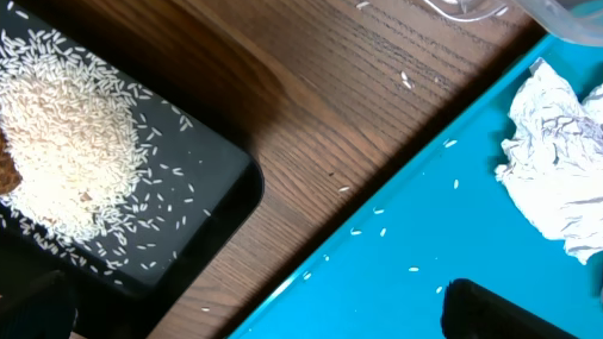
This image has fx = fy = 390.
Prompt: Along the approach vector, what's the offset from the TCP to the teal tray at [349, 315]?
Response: about 13.9 centimeters

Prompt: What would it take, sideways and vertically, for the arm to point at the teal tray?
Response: 6.9 centimeters right; 16.4 centimeters down

